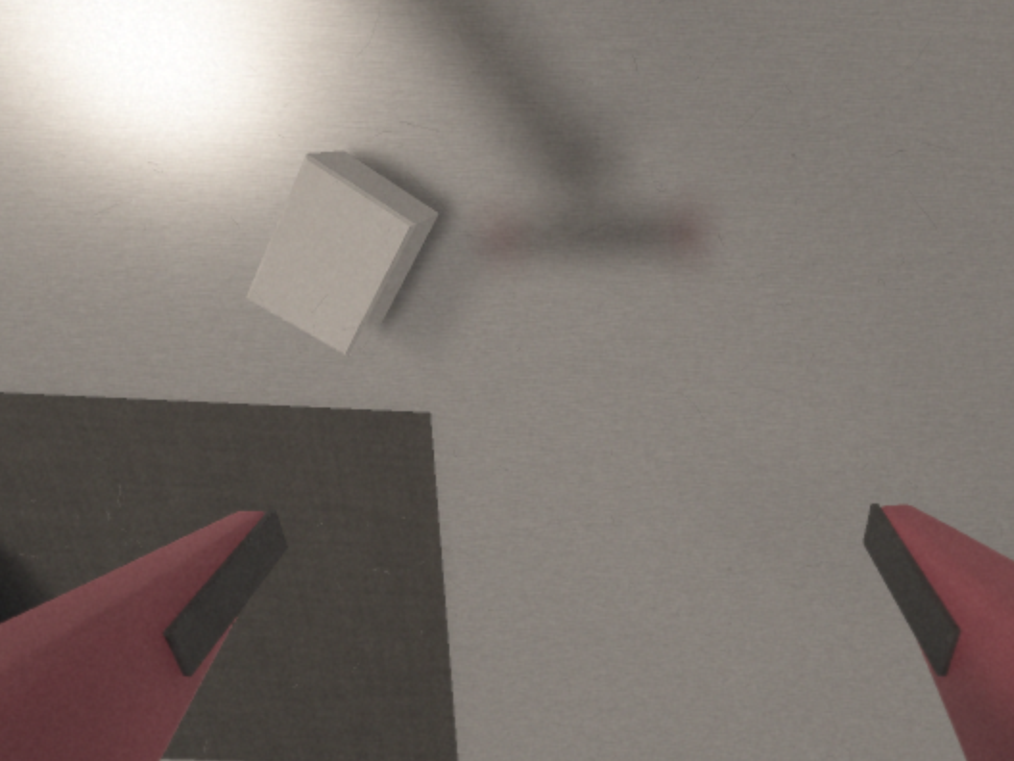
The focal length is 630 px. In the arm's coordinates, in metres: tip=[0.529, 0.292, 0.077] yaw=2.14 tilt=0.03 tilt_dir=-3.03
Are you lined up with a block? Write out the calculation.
Block: at (340, 250)
Going straight down, the gripper lands at: (590, 312)
Offset right in the image ≈ -0.082 m
Offset up in the image ≈ 0.032 m
Image right, in the arm's axes = (cos(yaw), sin(yaw)) = (cos(2.14), sin(2.14)) = (-0.539, 0.842)
Image up, in the arm's axes = (-sin(yaw), cos(yaw)) = (-0.842, -0.539)
Move = offset right × image right + offset up × image up = -0.082 × (-0.539, 0.842) + 0.032 × (-0.842, -0.539) = (0.017, -0.086) m
Goal = tip + move = (0.529, 0.292) + (0.017, -0.086) = (0.546, 0.206) m
Distance to move = √(0.017² + (-0.086)²) = 0.088 m
Lined up (within 0.02 m)? 0.088 ≥ 0.02, so no
